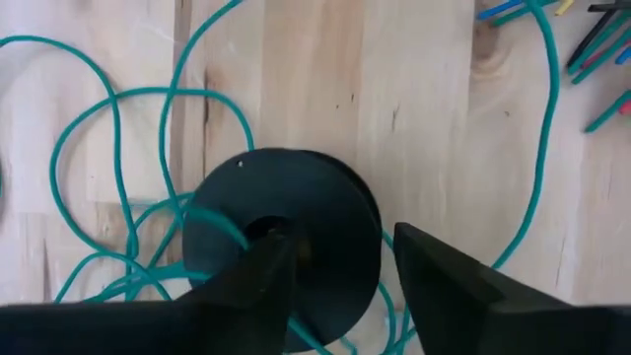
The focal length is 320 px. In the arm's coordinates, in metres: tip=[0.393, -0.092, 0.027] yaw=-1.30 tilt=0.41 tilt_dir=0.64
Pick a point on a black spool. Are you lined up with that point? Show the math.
Black spool: pixel (325, 211)
Spot straight below the gripper: (347, 233)
Offset right in the image ≈ -0.006 m
Offset up in the image ≈ 0.008 m
Image right, in the arm's axes = (cos(yaw), sin(yaw)) = (cos(-1.30), sin(-1.30)) = (0.267, -0.964)
Image up, in the arm's axes = (-sin(yaw), cos(yaw)) = (0.964, 0.267)
Move = offset right × image right + offset up × image up = -0.006 × (0.267, -0.964) + 0.008 × (0.964, 0.267) = (0.006, 0.008) m
Goal = tip + move = (0.393, -0.092) + (0.006, 0.008) = (0.399, -0.084) m
Distance to move = √(0.006² + 0.008²) = 0.010 m
Lined up (within 0.02 m)? 0.010 < 0.02, so yes
